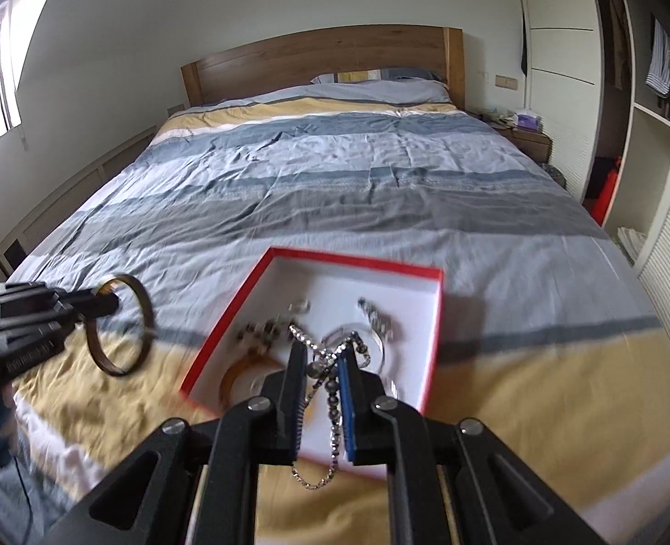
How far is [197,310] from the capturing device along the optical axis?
326 mm

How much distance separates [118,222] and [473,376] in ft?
2.66

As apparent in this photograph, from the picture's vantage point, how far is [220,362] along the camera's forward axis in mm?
261

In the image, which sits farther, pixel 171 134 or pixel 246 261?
pixel 171 134

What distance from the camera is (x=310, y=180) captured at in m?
0.57

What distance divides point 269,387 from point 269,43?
1950 mm

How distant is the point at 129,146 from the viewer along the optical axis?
1.52 metres

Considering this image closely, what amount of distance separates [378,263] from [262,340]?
149mm

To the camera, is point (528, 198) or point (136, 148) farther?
point (136, 148)

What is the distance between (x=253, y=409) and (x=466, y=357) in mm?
225

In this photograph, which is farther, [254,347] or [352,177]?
[352,177]

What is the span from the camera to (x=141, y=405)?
22.5 cm

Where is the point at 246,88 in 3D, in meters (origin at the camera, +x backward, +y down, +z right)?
(-1.506, -1.223, -0.570)

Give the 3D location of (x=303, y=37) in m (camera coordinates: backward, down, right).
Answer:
(-1.265, -1.437, -0.173)

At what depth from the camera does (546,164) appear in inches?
48.10

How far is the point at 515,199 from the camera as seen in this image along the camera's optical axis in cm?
44.9

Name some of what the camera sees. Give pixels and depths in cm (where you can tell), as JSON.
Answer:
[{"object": "nightstand", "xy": [528, 137], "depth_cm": 119.6}, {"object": "wooden headboard", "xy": [327, 60], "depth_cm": 135.6}, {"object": "bangle", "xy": [147, 316]}, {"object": "silver chain necklace", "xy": [334, 421]}]

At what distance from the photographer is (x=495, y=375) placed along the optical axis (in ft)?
0.71
